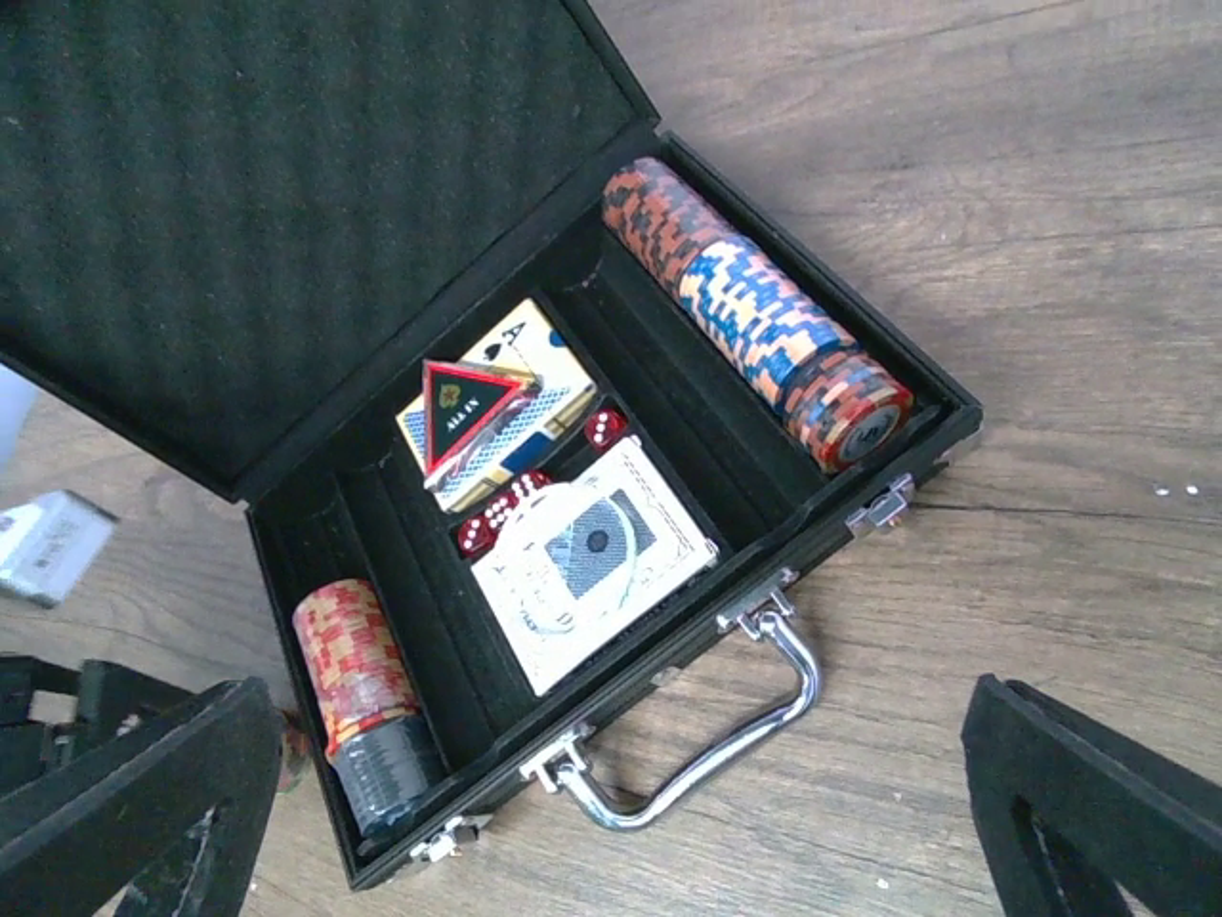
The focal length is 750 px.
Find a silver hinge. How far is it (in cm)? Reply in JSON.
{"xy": [884, 514], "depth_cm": 25.4}
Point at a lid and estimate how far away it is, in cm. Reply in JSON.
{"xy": [249, 186], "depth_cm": 33.1}
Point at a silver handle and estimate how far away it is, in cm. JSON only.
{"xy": [562, 768], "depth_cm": 27.6}
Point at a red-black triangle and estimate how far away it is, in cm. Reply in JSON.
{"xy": [464, 396], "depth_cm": 34.8}
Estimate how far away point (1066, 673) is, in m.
0.238
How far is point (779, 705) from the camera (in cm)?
27.5
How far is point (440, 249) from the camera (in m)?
0.368
